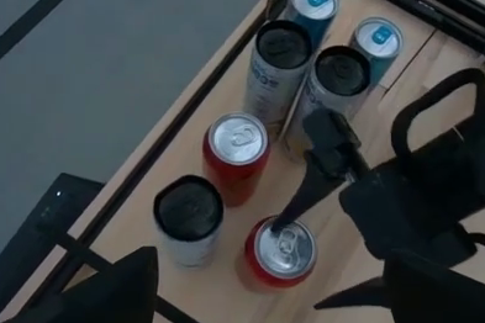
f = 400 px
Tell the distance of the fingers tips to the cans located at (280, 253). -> About 9.2 inches
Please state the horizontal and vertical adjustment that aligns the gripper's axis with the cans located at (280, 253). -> Right by 0.7 inches / down by 4.1 inches
